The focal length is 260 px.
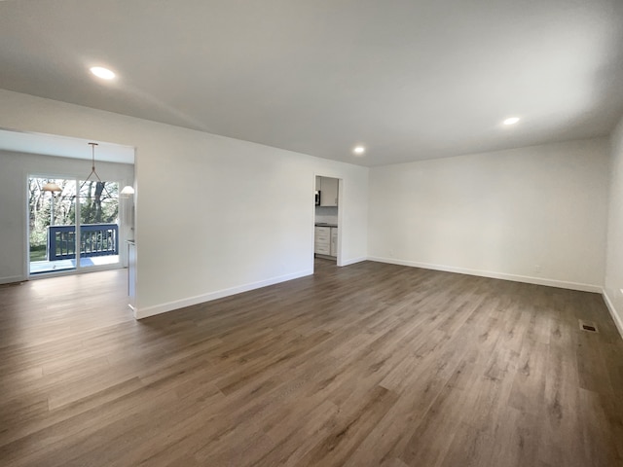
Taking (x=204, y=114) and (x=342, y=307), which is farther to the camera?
(x=342, y=307)

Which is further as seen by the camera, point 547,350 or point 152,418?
point 547,350

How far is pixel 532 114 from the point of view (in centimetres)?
320

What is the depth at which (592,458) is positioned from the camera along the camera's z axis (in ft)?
4.82

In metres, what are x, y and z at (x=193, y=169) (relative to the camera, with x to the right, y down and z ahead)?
(-1.70, -0.92, 3.81)

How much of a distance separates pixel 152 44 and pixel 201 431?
2593 mm

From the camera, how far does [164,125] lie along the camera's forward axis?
11.5ft

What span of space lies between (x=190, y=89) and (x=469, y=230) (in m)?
5.69

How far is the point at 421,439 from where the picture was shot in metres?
1.59

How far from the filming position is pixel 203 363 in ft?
7.86

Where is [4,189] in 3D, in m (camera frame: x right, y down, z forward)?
(-5.95, -0.86, 5.13)

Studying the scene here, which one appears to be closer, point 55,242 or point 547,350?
point 547,350

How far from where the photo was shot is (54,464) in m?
1.41

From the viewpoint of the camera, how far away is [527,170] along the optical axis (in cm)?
496

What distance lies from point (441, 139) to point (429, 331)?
10.1 ft

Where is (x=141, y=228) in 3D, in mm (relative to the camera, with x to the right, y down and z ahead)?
(-2161, -68, 3367)

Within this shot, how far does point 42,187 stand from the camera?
221 inches

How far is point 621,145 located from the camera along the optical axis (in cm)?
322

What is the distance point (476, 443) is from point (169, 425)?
188 cm

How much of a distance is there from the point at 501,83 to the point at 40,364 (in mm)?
4870

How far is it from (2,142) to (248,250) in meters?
4.57

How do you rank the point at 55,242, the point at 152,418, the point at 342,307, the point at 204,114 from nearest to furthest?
the point at 152,418 → the point at 204,114 → the point at 342,307 → the point at 55,242

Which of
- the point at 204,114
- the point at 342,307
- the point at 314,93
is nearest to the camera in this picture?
the point at 314,93
